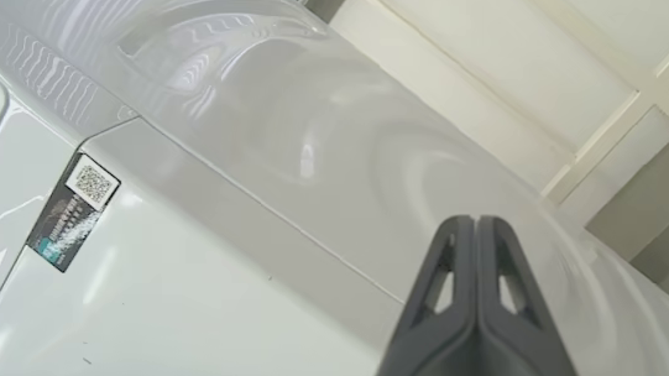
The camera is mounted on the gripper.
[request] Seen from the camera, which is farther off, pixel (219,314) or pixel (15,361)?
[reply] Out of pixel (219,314) and pixel (15,361), the one further from the camera is pixel (15,361).
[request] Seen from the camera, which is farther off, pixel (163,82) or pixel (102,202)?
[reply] Out of pixel (163,82) and pixel (102,202), the one further from the camera is pixel (163,82).
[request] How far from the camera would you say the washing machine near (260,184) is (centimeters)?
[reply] Seen from the camera, the washing machine near (260,184) lies at a depth of 37.8 cm.
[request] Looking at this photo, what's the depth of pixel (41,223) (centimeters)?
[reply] Looking through the camera, pixel (41,223) is about 34.0 cm away.
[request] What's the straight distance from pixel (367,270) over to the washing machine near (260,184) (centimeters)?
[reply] The Euclidean distance from pixel (367,270) to the washing machine near (260,184) measures 8.1 cm.
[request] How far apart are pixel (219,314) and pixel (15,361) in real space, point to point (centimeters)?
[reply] From pixel (219,314) to pixel (15,361) it is 13.4 cm.
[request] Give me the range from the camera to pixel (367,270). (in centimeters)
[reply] The depth of pixel (367,270) is 36.3 cm.
